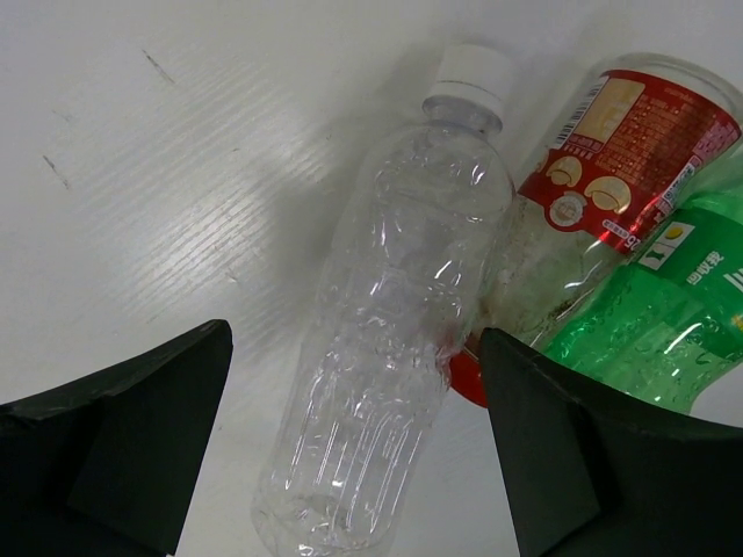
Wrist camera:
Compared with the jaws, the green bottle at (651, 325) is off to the right.
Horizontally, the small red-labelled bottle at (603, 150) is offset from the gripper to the right.
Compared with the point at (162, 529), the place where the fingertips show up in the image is higher.
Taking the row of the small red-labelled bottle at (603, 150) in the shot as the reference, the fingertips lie below it.
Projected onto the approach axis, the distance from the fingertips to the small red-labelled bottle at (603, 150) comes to 6 centimeters.
